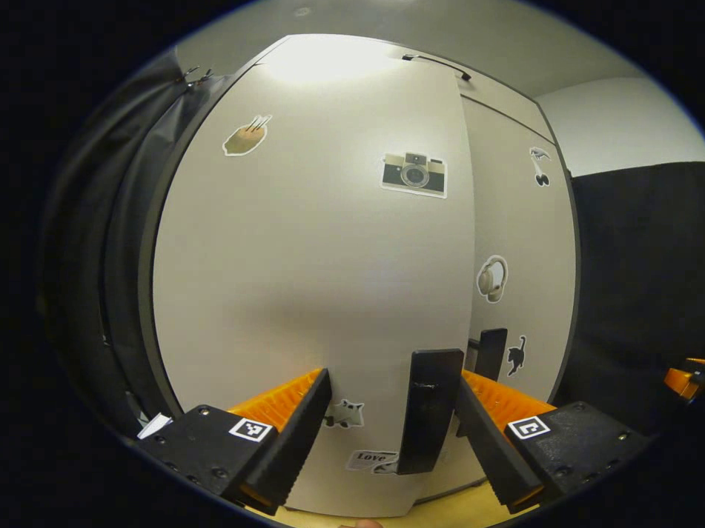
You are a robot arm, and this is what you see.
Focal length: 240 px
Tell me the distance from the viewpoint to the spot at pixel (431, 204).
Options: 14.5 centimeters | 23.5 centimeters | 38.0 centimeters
14.5 centimeters
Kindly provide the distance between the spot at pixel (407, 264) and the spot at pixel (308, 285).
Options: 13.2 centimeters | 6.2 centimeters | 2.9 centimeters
6.2 centimeters
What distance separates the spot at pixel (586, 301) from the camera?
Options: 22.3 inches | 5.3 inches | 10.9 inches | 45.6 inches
22.3 inches
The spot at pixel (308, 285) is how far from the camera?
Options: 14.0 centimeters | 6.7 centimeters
14.0 centimeters
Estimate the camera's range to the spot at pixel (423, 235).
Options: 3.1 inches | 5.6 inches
5.6 inches
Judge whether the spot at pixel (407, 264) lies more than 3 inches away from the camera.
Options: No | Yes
Yes
